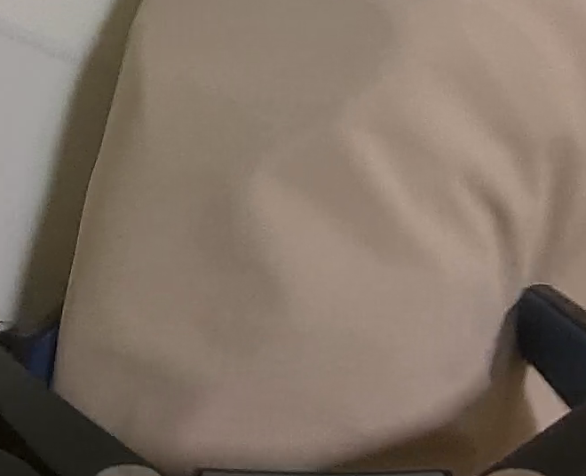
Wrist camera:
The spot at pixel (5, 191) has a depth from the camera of 12.4 cm.
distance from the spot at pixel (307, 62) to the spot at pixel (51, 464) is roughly 8.2 cm
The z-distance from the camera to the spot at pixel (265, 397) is 10.5 cm.
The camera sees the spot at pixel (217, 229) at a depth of 11.0 cm.
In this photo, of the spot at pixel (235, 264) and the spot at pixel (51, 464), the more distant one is the spot at pixel (235, 264).
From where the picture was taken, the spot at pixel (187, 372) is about 10.5 cm away.
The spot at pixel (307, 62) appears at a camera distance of 11.7 cm.
